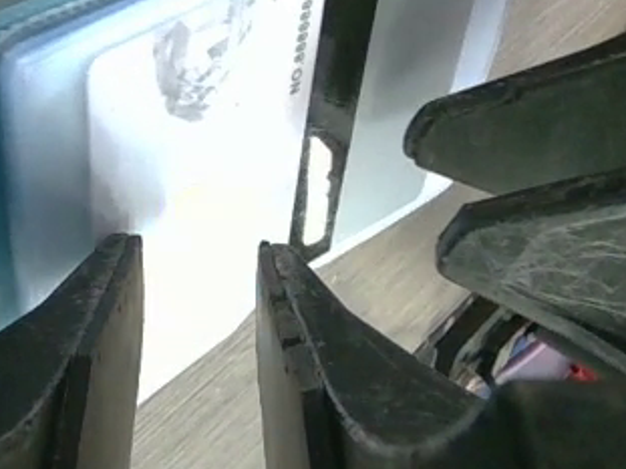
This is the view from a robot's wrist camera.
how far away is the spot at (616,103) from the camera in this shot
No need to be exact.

0.19 m.

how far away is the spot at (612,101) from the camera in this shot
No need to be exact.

0.18 m.

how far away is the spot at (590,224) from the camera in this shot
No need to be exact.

0.15 m.

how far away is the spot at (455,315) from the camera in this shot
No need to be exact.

0.40 m.

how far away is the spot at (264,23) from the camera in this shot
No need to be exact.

0.14 m.

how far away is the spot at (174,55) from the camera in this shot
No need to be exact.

0.13 m.

